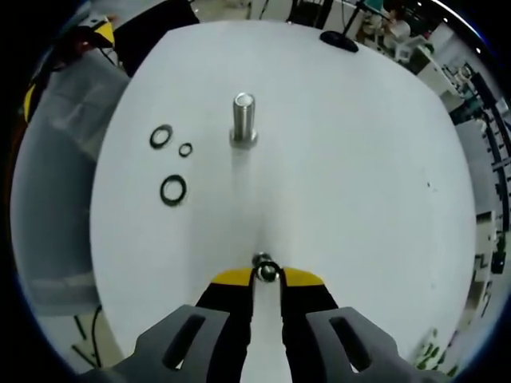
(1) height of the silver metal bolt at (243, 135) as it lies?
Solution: Approx. 6.5 centimetres.
